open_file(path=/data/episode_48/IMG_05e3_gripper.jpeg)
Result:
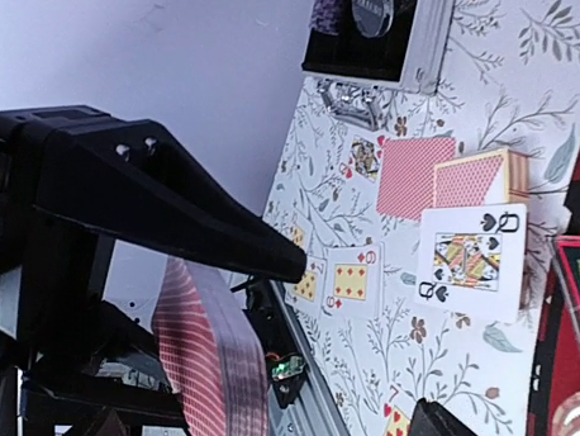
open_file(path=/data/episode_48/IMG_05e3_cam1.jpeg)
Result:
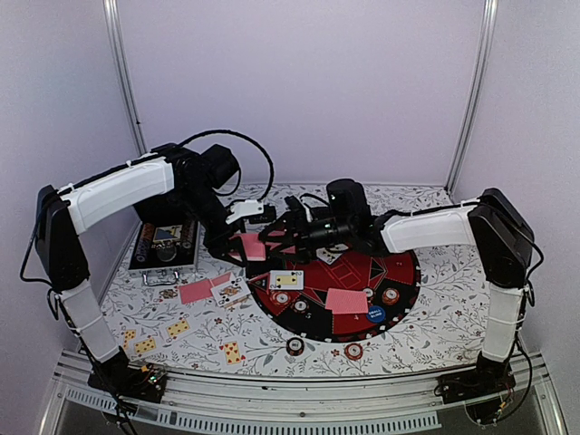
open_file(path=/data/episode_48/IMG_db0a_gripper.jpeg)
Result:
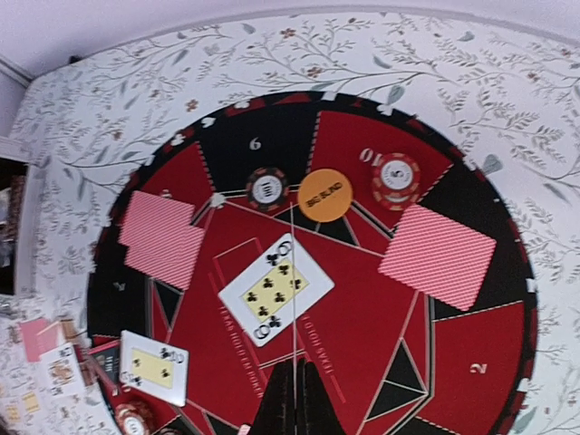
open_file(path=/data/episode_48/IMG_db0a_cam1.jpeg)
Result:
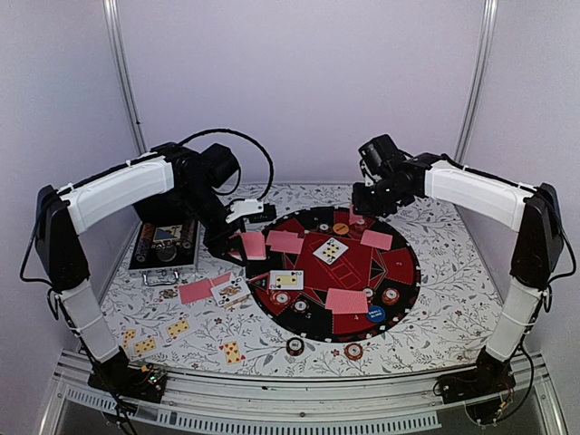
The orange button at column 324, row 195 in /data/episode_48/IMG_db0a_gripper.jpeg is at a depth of 27.2 cm.
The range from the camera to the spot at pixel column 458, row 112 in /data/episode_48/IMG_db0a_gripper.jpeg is 26.7 cm.
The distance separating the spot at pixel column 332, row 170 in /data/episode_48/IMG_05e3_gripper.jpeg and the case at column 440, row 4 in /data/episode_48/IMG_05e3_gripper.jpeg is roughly 21.3 cm.
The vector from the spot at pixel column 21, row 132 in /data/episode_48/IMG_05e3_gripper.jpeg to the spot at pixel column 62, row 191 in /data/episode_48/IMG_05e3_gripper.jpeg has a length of 2.0 cm.
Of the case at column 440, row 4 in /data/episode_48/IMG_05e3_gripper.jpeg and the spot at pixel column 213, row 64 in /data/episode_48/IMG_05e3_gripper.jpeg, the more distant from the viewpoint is the spot at pixel column 213, row 64 in /data/episode_48/IMG_05e3_gripper.jpeg.
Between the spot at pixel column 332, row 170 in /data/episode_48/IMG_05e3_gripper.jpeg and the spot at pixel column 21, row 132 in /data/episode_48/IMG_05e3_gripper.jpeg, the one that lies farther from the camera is the spot at pixel column 332, row 170 in /data/episode_48/IMG_05e3_gripper.jpeg.
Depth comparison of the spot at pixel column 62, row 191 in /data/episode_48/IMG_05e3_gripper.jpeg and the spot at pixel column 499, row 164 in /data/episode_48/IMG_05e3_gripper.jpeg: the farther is the spot at pixel column 499, row 164 in /data/episode_48/IMG_05e3_gripper.jpeg.
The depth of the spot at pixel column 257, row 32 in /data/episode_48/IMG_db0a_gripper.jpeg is 34.3 cm.
